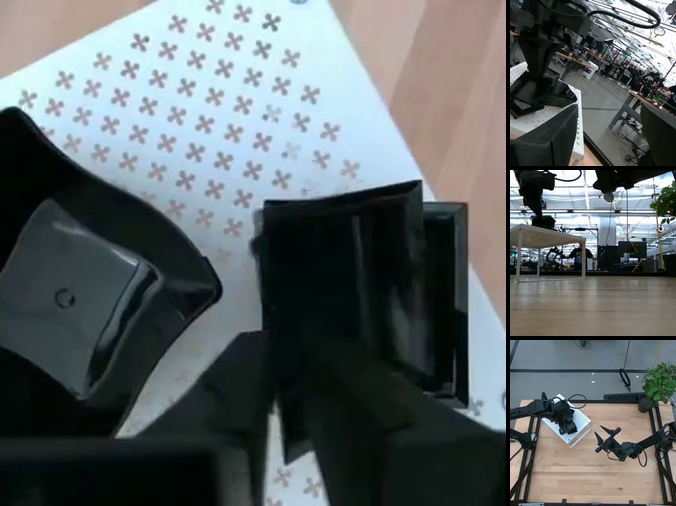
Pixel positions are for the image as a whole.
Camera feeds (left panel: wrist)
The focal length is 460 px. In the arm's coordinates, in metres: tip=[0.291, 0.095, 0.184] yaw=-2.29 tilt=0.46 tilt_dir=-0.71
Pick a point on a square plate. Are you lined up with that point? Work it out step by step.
Square plate: at (366, 287)
Spot straight below the gripper: (265, 326)
Error right in the image ≈ 0.031 m
Error up in the image ≈ 0.013 m
Image right, in the arm's axes = (cos(yaw), sin(yaw)) = (cos(-2.29), sin(-2.29)) = (-0.659, -0.752)
Image up, in the arm's axes = (-sin(yaw), cos(yaw)) = (0.752, -0.659)
Move = error right · image right + error up · image up = 0.031 · (-0.659, -0.752) + 0.013 · (0.752, -0.659) = (-0.011, -0.032) m
New position = tip + move = (0.291, 0.095) + (-0.011, -0.032) = (0.280, 0.063) m
Distance to move = √((-0.011)² + (-0.032)²) = 0.034 m
Lined up (within 0.02 m)? 0.034 ≥ 0.02, so no
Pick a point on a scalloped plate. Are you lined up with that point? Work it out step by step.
Scalloped plate: at (23, 304)
Spot straight below the gripper: (265, 326)
Error right in the image ≈ -0.086 m
Error up in the image ≈ 0.009 m
Image right, in the arm's axes = (cos(yaw), sin(yaw)) = (cos(-2.29), sin(-2.29)) = (-0.659, -0.752)
Image up, in the arm's axes = (-sin(yaw), cos(yaw)) = (0.752, -0.659)
Move = error right · image right + error up · image up = -0.086 · (-0.659, -0.752) + 0.009 · (0.752, -0.659) = (0.063, 0.059) m
New position = tip + move = (0.291, 0.095) + (0.063, 0.059) = (0.354, 0.154) m
Distance to move = √(0.063² + 0.059²) = 0.086 m
Lined up (within 0.02 m)? 0.086 ≥ 0.02, so no
